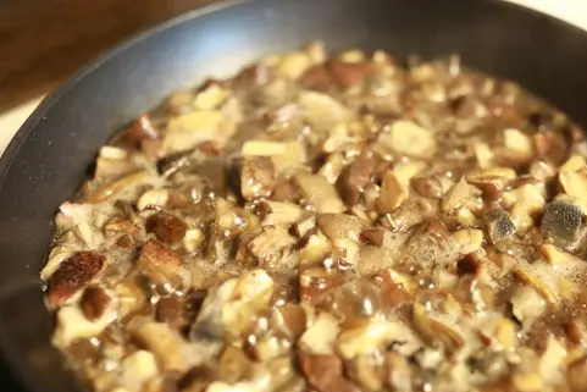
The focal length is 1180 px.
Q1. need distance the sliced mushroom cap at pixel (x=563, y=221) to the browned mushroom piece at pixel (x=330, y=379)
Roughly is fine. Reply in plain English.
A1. Going straight from the sliced mushroom cap at pixel (x=563, y=221) to the browned mushroom piece at pixel (x=330, y=379) covers 4 inches.

